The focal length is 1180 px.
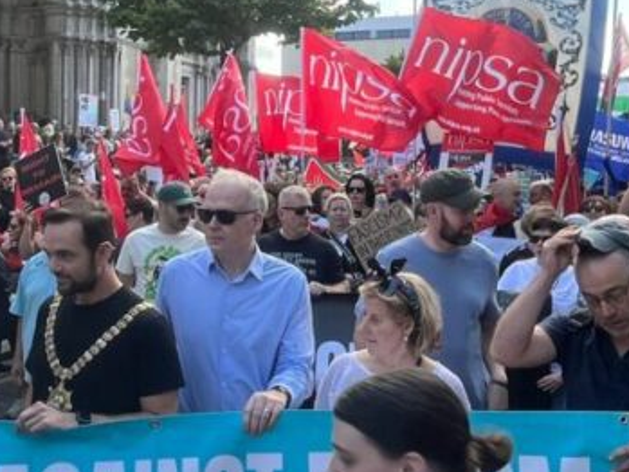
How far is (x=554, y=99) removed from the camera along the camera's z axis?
10.5 m

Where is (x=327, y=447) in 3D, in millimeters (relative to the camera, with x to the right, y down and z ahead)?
(40, 707, 3933)

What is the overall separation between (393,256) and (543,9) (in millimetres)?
7340

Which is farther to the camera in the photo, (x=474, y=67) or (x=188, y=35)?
(x=188, y=35)

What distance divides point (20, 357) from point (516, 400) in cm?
362

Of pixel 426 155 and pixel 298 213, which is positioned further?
pixel 426 155

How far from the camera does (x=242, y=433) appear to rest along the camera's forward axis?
3.95m

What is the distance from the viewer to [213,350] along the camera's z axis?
4.60 metres

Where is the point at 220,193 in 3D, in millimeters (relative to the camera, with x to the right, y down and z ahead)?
(-370, -167, 4625)

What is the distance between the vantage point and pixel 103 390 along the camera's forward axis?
13.1ft

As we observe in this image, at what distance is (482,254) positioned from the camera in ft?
18.8

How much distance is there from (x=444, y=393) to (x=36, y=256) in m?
5.78

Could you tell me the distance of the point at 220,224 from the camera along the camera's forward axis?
4.62 metres

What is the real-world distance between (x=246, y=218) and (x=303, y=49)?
769 cm

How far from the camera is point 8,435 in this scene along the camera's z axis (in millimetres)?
3853

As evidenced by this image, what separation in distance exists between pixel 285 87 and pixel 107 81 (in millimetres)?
20539

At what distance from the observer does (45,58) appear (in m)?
33.2

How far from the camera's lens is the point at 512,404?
527cm

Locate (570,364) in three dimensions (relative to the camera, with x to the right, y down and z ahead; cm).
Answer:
(85, 43, 400)

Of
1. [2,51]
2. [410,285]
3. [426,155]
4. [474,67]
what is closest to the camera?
[410,285]

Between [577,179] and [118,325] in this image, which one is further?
[577,179]

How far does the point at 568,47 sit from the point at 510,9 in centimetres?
76

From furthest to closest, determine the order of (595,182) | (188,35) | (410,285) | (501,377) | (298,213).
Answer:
(188,35)
(595,182)
(298,213)
(501,377)
(410,285)
